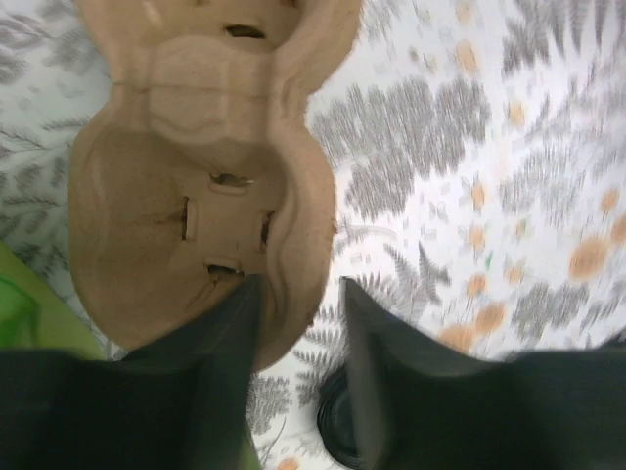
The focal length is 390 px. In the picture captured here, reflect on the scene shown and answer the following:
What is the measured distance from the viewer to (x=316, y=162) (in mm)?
125

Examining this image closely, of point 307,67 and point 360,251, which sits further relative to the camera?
point 360,251

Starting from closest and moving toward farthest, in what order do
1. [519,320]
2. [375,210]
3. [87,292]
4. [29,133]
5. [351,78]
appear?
1. [87,292]
2. [29,133]
3. [351,78]
4. [375,210]
5. [519,320]

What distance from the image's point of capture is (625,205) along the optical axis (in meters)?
0.331

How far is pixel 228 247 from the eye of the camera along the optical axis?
0.160m

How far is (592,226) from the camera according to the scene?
329mm

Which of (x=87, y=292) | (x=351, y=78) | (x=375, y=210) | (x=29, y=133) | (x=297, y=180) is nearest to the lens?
(x=297, y=180)

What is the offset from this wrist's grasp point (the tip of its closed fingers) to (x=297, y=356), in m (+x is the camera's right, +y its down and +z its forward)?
(-0.004, 0.072, 0.142)

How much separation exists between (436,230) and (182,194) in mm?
196

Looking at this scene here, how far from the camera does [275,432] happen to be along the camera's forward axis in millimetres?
310

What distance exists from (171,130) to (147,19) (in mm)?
51

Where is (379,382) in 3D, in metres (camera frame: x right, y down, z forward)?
(0.015, 0.029, 0.078)

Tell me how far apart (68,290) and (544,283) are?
0.371 meters

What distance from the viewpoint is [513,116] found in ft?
0.899

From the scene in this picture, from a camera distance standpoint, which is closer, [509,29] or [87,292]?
[87,292]

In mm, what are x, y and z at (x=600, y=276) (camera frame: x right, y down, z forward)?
(274, 35, 352)

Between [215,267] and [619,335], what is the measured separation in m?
0.432

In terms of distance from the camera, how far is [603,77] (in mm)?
284

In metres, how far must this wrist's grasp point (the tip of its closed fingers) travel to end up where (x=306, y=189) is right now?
0.044

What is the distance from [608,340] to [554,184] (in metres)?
0.201

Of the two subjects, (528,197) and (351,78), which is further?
(528,197)

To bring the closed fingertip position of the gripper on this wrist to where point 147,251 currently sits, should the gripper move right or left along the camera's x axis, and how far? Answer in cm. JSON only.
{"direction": "left", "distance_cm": 6.6}

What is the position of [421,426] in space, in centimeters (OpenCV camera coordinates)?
(1.7, 2.8, 5.6)

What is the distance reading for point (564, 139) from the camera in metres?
0.292

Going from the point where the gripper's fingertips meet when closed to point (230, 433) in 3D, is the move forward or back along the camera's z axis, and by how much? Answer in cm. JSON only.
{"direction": "back", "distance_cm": 5.9}

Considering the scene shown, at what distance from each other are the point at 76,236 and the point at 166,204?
0.119 feet

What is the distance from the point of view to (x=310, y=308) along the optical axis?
13.3 centimetres
